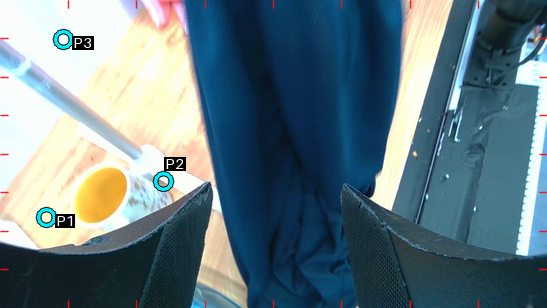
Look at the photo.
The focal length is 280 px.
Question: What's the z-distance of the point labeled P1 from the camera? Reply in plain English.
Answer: I'd estimate 51.6cm.

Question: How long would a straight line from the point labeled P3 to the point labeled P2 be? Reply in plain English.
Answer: approx 38.7cm

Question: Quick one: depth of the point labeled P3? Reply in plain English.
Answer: It's roughly 57.3cm from the lens.

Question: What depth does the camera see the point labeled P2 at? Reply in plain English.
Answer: It's roughly 49.2cm from the lens.

